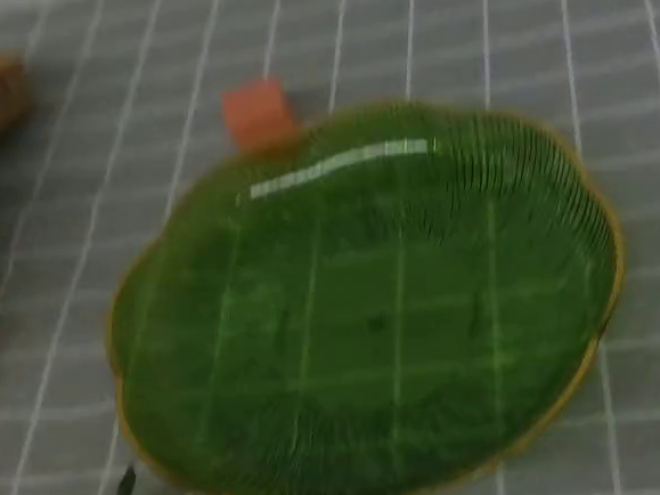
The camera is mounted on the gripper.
Along the viewing direction, how far away is the spot at x=169, y=270? Write numbers in words. -> fifty-five centimetres
What's the distance to the plate located at x=368, y=347 from the camera position? Write numbers in words. -> fifty-two centimetres
90 centimetres — is the spot at x=588, y=381 closer than that to the camera? (Y/N) -> Y
